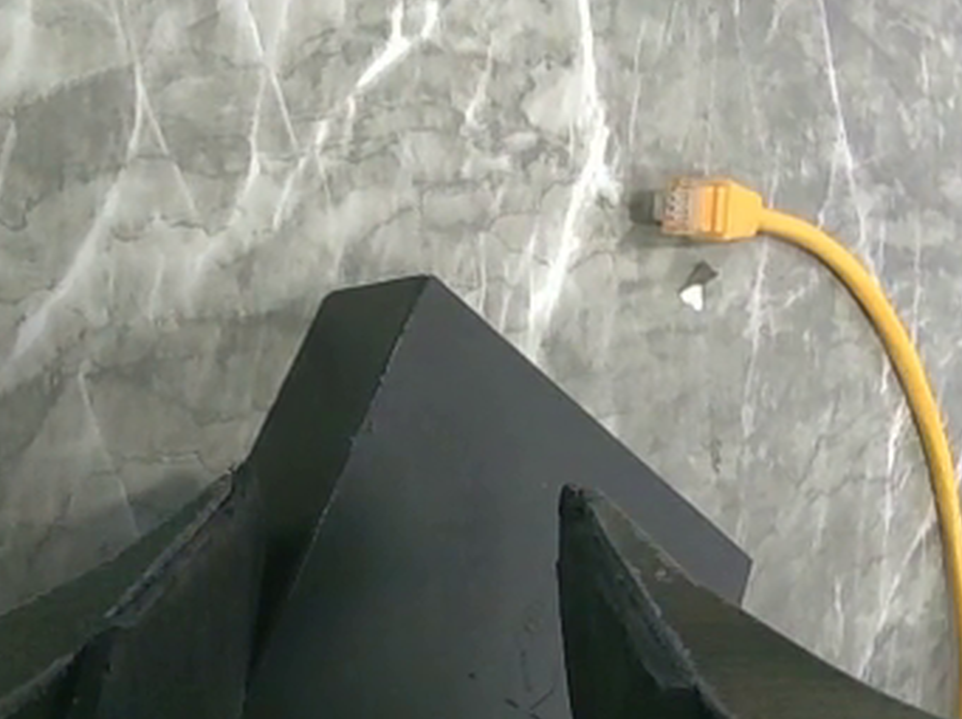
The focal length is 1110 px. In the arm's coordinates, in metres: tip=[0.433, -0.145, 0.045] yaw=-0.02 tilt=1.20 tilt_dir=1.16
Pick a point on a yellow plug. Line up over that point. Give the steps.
Yellow plug: pixel (703, 210)
Where the gripper would land: (375, 506)
Offset right in the picture: about 0.105 m
Offset up in the picture: about 0.070 m
Picture right, in the arm's axes = (cos(yaw), sin(yaw)) = (cos(-0.02), sin(-0.02)) = (1.000, -0.020)
Picture up, in the arm's axes = (-sin(yaw), cos(yaw)) = (0.020, 1.000)
Move = offset right * picture right + offset up * picture up = 0.105 * (1.000, -0.020) + 0.070 * (0.020, 1.000) = (0.106, 0.068) m
Goal = tip + move = (0.433, -0.145) + (0.106, 0.068) = (0.539, -0.077) m
Distance to move = sqrt(0.106^2 + 0.068^2) = 0.126 m
Lined up before moving (within 0.02 m)? 0.126 >= 0.02, so no
